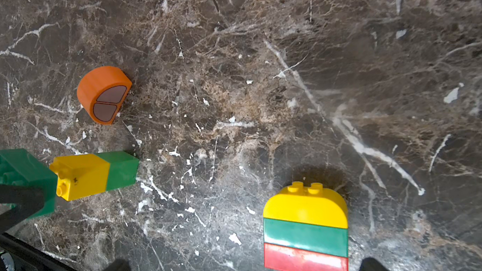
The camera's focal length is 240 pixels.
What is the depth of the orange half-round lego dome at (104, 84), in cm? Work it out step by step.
Physical size: about 6.2 cm
Edges: (90, 115), (114, 66)
Size in pixels = sqrt((114 - 90)^2 + (115 - 66)^2) = 55 px
Distance from the camera = focal length * physical size / size in pixels = 240 * 6.2 / 55 = 27.1 cm
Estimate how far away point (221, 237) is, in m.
0.25
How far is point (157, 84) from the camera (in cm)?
27.8
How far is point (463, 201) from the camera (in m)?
0.17
